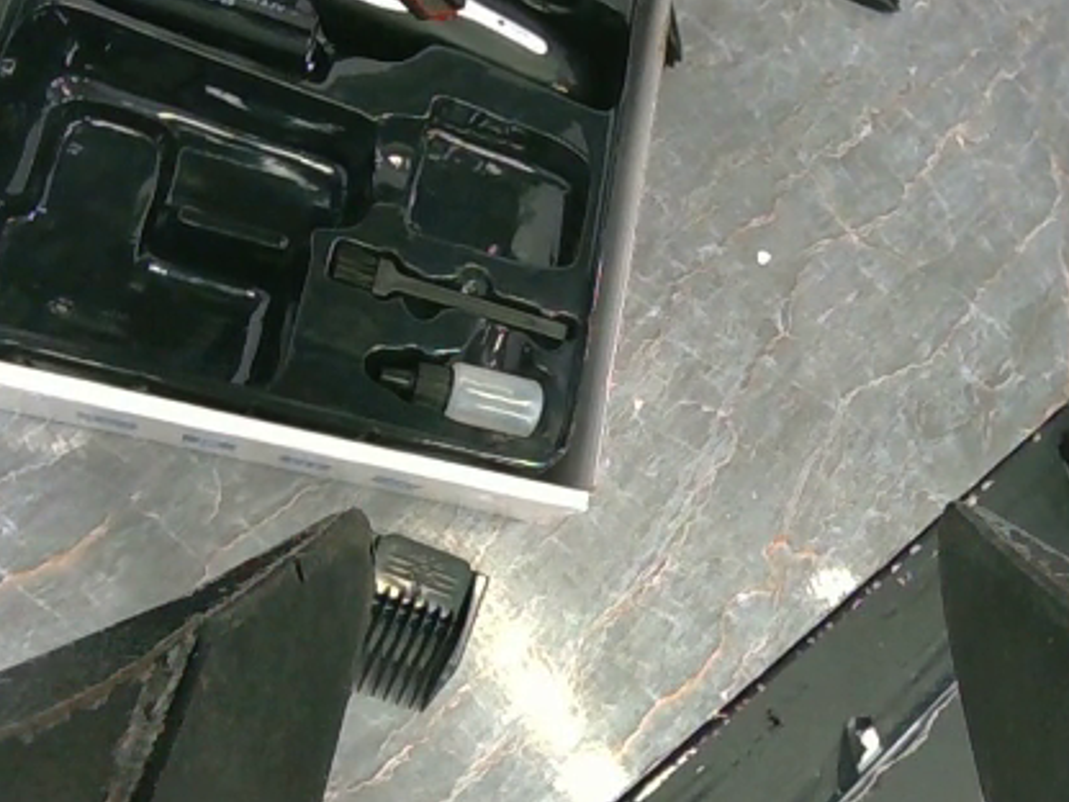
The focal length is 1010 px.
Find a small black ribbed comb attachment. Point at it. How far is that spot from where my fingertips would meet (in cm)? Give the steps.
Where the fingertips would meet: at (653, 521), depth ≈ 14.9 cm
Small black ribbed comb attachment: at (420, 618), depth ≈ 34.8 cm
Forward = object depth − fingertip depth = 34.8 − 14.9 = 19.9 cm
Right of the fingertips ≈ -8.3 cm
Down from the fingertips ≈ 5.9 cm
Total distance = √(forward² + right² + down²) = √(19.9² + (-8.3)² + 5.9²) = 22.4 cm
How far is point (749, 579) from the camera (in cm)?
42.9
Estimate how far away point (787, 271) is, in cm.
47.0
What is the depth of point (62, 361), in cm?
27.4
